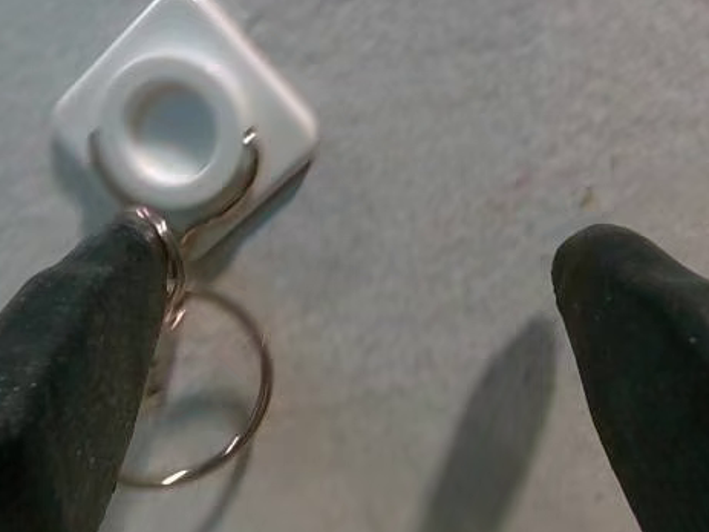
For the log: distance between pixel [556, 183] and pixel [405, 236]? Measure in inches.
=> 1.2
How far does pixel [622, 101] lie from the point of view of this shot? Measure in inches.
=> 4.4
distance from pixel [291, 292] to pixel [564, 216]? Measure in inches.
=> 2.1
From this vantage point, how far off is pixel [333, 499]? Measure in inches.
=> 5.5
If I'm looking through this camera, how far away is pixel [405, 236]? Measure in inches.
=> 4.7
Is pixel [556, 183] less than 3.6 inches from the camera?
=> No.
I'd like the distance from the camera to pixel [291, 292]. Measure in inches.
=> 4.9
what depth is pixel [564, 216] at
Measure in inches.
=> 4.6
